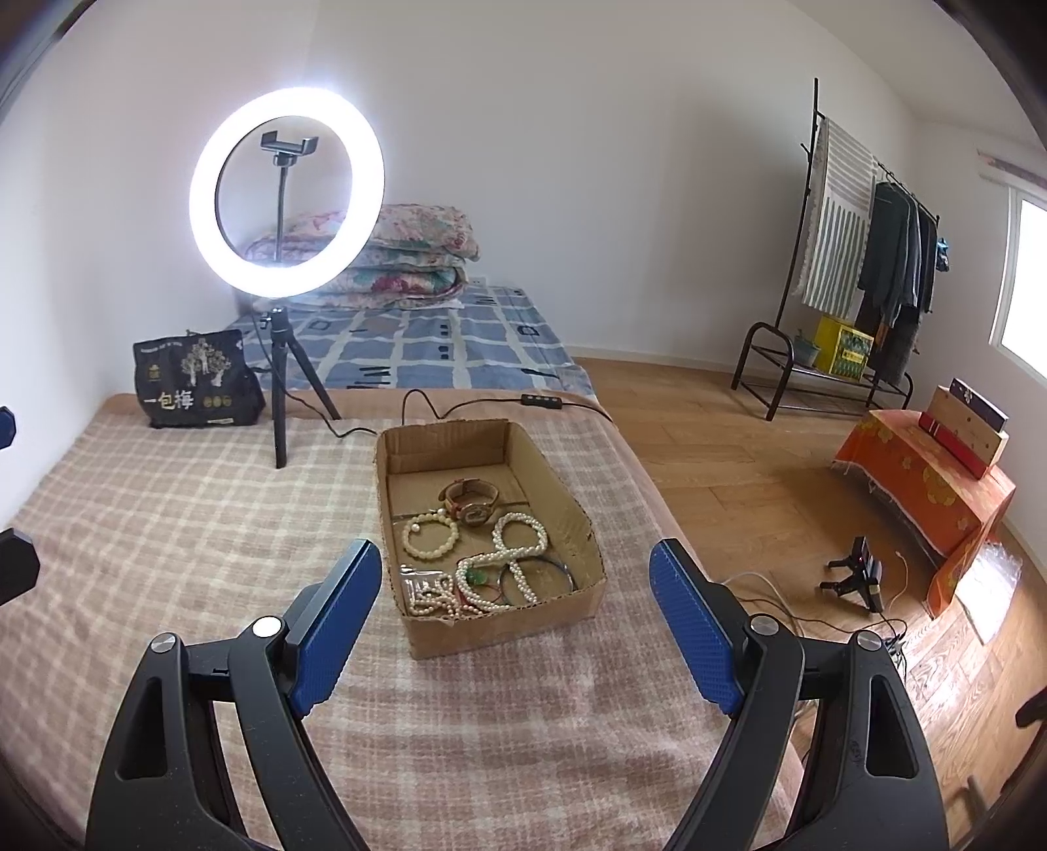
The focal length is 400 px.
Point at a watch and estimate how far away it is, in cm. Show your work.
Pixel: (481, 506)
Edge pixels: (441, 490), (493, 509)
Apparent size = √((493 − 441)² + (509 − 490)²) = 55 px
Real size ≈ 6.0 cm
Depth = focal length × real size ÷ apparent size = 400 × 6.0 ÷ 55 = 43.6 cm
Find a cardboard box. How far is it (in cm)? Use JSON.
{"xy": [419, 459], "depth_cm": 47.2}
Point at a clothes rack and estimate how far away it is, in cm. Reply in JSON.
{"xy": [783, 361], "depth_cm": 149.2}
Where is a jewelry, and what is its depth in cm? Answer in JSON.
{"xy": [438, 515], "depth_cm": 41.0}
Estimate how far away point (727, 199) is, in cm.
147.4
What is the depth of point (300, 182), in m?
1.203
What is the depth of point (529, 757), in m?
0.213
